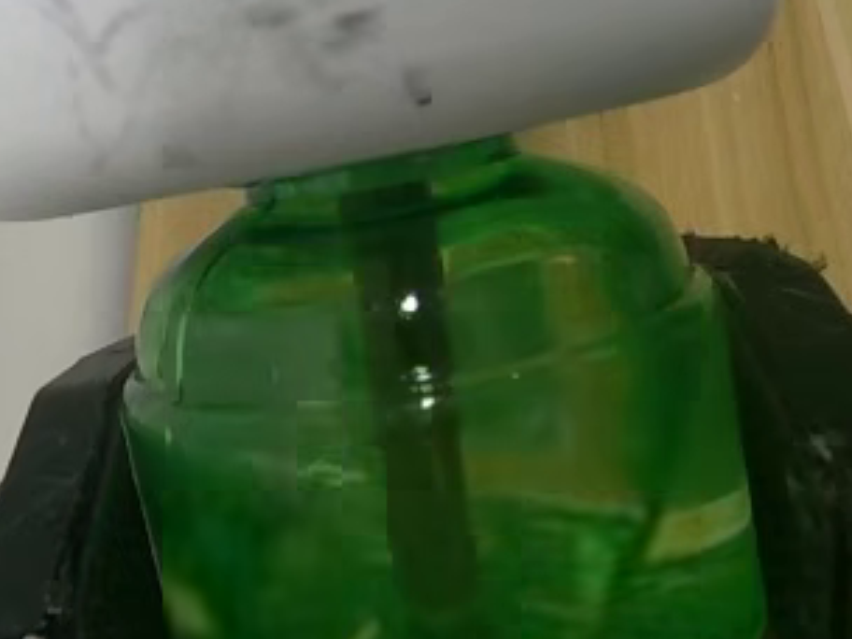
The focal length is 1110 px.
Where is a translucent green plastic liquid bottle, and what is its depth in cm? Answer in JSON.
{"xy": [433, 399], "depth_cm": 6.7}
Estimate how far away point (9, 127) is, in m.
0.061
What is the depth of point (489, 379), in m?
0.067
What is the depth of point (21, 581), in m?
0.066
